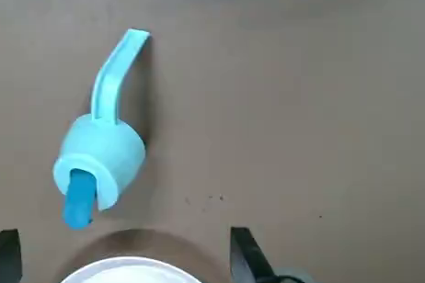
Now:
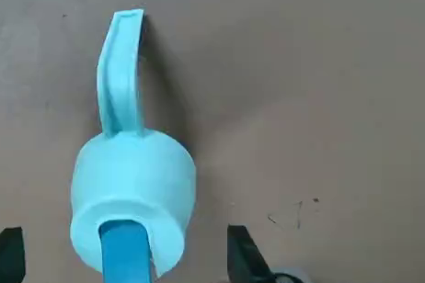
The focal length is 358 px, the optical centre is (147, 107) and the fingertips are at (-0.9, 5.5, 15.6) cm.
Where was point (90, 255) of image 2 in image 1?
[61, 185]
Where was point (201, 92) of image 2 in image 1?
[171, 102]
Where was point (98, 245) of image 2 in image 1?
[68, 180]
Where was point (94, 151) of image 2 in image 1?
[80, 124]
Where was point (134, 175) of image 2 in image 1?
[100, 146]
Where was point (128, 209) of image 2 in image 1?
[89, 166]
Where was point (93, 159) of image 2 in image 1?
[78, 129]
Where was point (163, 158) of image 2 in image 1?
[123, 142]
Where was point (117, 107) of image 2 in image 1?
[102, 100]
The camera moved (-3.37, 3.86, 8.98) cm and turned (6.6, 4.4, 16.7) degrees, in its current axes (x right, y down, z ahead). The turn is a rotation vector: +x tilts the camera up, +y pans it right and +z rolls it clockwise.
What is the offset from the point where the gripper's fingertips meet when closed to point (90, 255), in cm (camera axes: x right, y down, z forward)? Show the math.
In image 1: (61, 185)
Lens distortion: small
Corrected for the turn = (61, 185) rotated by (-6.6, -4.4, -16.7) degrees = (62, 258)
Shift in x = 62 - 90 = -28 px
Pixels from centre = 62 - 147 = -85 px
Depth = (focal length * move right - pixels from centre * move ahead) / shift = (358 * (-3.37) - (-85) * 8.98) / (-28) = (-1206.46 - (-763.3)) / (-28) = -443.16 / (-28) = 15.8 cm
Right of the camera = (x - centre x) * depth / focal length = (90 - 147) * 15.8 / 358 = -2.5 cm
Down from the camera = (y - centre y) * depth / focal length = (255 - 107) * 15.8 / 358 = 6.5 cm
From the fingertips = (right, down, depth) - fingertips = (-2.5, 6.5, 15.8) - (-0.9, 5.5, 15.6) = (-1.6, 1.0, 0.2) cm
Between the fingers? maybe
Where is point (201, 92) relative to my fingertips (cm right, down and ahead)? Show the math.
In image 1: (171, 102)
Lens distortion: small
Corrected for the turn = (171, 102) rotated by (-6.6, -4.4, -16.7) degrees = (147, 140)
Shift in x = 147 - 201 = -54 px
Pixels from centre = 147 - 147 = 0 px
Depth = (focal length * move right - pixels from centre * move ahead) / shift = (358 * (-3.37) - 0 * 8.98) / (-54) = (-1206.46 - 0) / (-54) = -1206.46 / (-54) = 22.3 cm
Right of the camera = (x - centre x) * depth / focal length = (201 - 147) * 22.3 / 358 = 3.4 cm
Down from the camera = (y - centre y) * depth / focal length = (92 - 107) * 22.3 / 358 = -0.9 cm
From the fingertips = (right, down, depth) - fingertips = (3.4, -0.9, 22.3) - (-0.9, 5.5, 15.6) = (4.3, -6.4, 6.7) cm
Between the fingers? no
